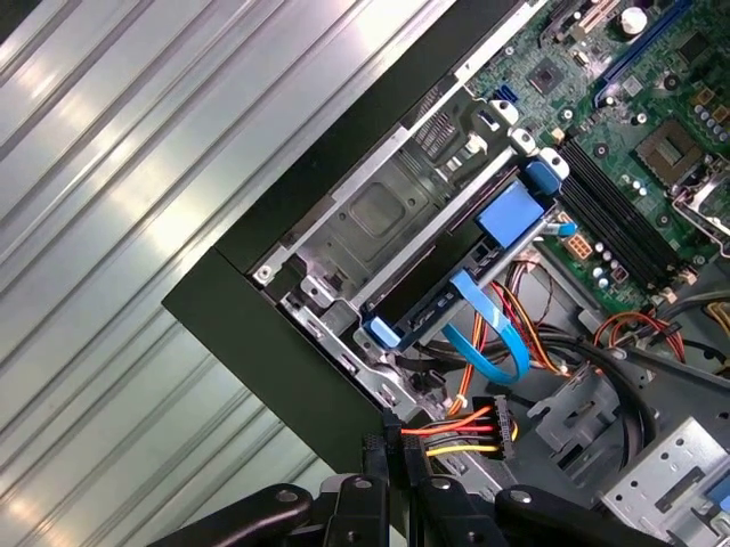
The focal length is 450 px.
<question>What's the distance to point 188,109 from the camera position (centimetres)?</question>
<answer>36.3 cm.</answer>
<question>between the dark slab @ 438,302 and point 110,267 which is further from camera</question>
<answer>Point 110,267.</answer>
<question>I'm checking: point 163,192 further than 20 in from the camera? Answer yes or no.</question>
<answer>No.</answer>
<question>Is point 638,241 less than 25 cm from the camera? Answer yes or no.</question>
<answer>No.</answer>
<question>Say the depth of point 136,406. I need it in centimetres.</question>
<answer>38.1 cm.</answer>
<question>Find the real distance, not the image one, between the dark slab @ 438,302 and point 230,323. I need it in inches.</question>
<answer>3.9 in.</answer>
